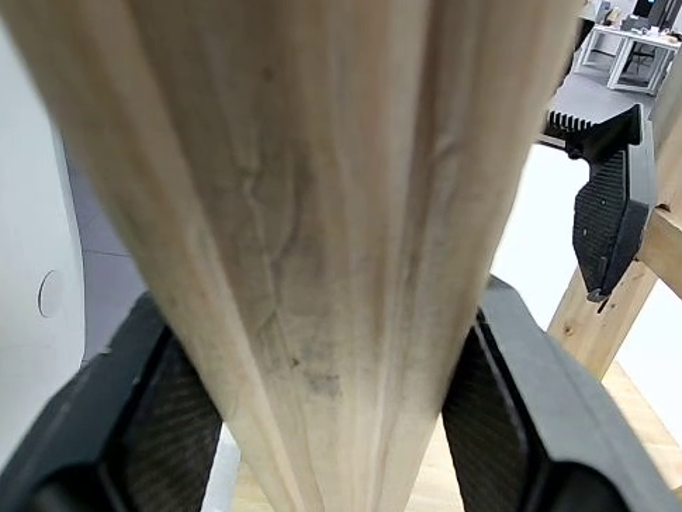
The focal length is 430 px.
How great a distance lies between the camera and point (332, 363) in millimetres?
63

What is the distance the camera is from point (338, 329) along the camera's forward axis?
59 mm

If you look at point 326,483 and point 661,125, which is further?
point 661,125

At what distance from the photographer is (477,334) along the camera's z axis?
0.213ft

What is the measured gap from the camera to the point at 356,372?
0.065m

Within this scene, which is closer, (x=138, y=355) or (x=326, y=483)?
(x=138, y=355)

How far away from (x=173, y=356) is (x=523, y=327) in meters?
0.052

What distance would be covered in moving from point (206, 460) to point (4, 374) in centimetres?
12.1

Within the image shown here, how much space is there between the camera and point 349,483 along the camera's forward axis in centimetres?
9.2

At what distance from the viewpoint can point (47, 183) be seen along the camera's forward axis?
6.44 inches

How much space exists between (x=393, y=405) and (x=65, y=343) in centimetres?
17.5

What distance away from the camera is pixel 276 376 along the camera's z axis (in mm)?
65

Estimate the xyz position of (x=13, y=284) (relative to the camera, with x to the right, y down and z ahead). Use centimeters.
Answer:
(-11.9, 1.0, 14.9)

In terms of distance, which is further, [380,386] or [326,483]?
[326,483]

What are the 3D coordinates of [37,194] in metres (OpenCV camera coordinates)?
(-0.117, -0.024, 0.158)

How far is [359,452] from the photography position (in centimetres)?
8.2

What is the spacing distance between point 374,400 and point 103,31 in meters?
0.061

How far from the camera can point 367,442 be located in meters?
0.080

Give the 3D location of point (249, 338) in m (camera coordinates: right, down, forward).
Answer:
(-0.013, 0.012, 0.061)

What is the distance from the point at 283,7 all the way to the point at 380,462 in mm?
81

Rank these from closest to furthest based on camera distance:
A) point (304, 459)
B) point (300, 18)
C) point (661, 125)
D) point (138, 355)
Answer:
point (300, 18) → point (138, 355) → point (304, 459) → point (661, 125)

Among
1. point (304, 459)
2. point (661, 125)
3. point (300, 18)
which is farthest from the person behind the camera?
point (661, 125)

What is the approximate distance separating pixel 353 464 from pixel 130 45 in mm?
80
